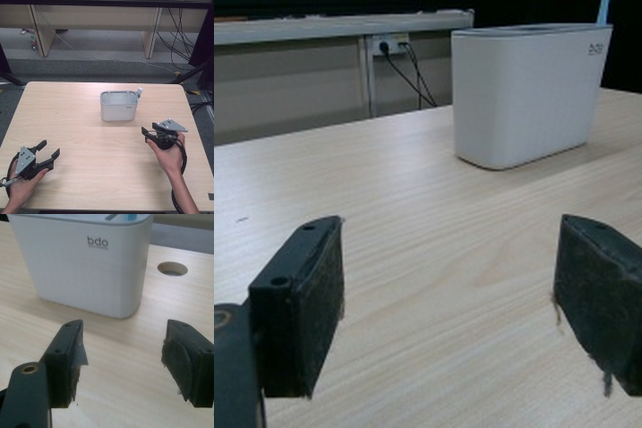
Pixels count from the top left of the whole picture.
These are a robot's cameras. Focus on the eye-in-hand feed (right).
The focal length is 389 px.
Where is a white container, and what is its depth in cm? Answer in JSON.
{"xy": [530, 93], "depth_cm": 31.7}
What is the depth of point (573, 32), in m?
0.315
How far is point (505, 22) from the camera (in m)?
1.234
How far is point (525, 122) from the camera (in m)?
0.329
